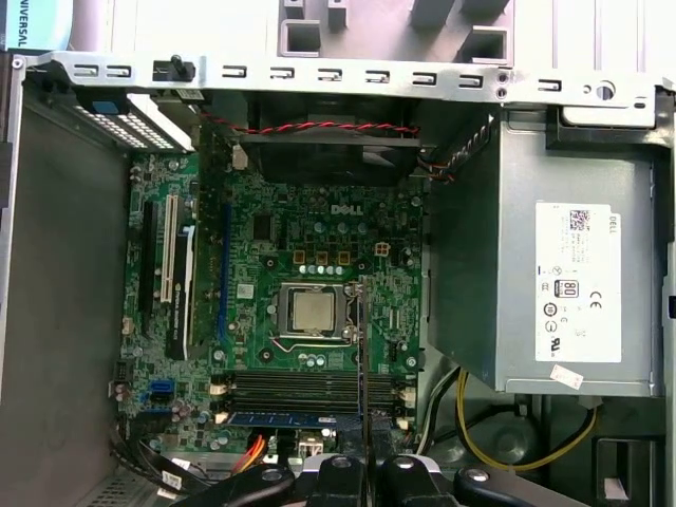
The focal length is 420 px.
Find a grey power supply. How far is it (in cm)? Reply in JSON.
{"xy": [550, 285], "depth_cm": 20.4}
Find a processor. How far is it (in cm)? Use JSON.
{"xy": [314, 310], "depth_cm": 33.8}
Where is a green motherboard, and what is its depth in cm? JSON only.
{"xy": [305, 243], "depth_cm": 34.6}
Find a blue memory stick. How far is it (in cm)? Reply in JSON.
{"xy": [285, 418], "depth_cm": 32.3}
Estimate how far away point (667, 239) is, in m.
0.200
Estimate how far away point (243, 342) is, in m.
0.341
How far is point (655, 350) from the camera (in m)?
0.202
